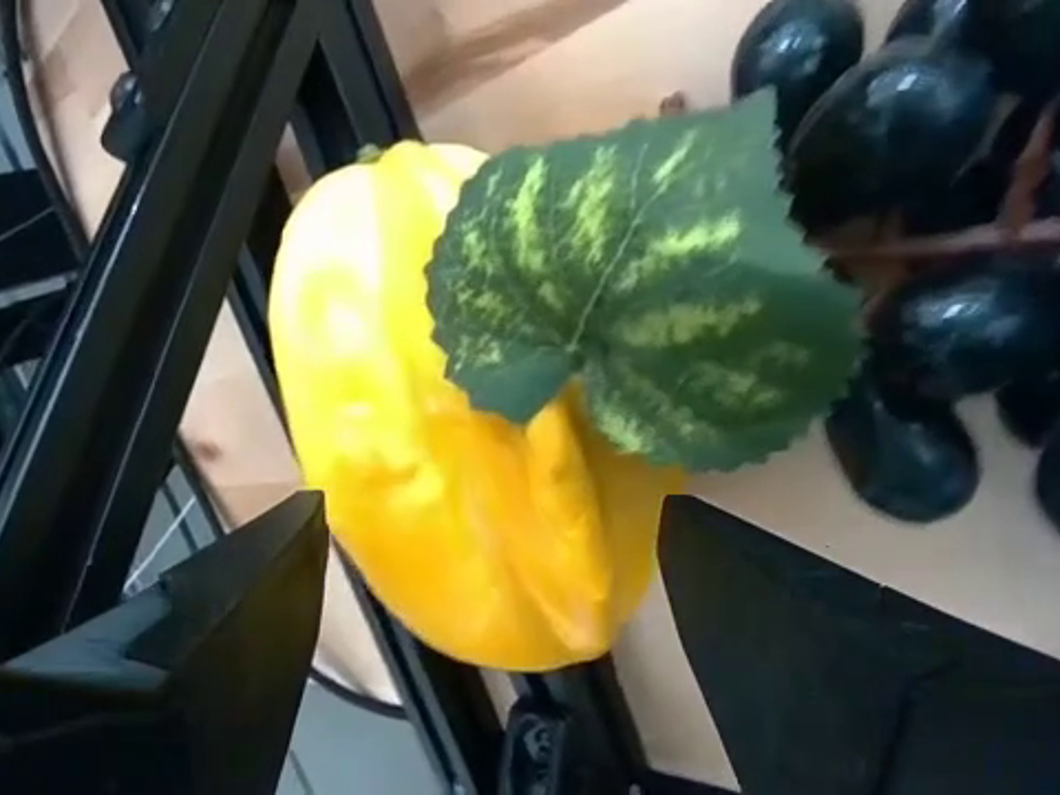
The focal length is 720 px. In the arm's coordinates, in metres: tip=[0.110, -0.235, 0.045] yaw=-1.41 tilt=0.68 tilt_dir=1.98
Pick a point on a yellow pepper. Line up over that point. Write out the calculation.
Yellow pepper: at (449, 442)
Spot straight below the gripper: (507, 527)
Error right in the image ≈ -0.010 m
Error up in the image ≈ 0.012 m
Image right, in the arm's axes = (cos(yaw), sin(yaw)) = (cos(-1.41), sin(-1.41)) = (0.160, -0.987)
Image up, in the arm's axes = (-sin(yaw), cos(yaw)) = (0.987, 0.160)
Move = error right · image right + error up · image up = -0.010 · (0.160, -0.987) + 0.012 · (0.987, 0.160) = (0.010, 0.012) m
Goal = tip + move = (0.110, -0.235) + (0.010, 0.012) = (0.120, -0.223) m
Distance to move = √(0.010² + 0.012²) = 0.016 m
Already lined up (within 0.02 m)? 0.016 < 0.02, so yes
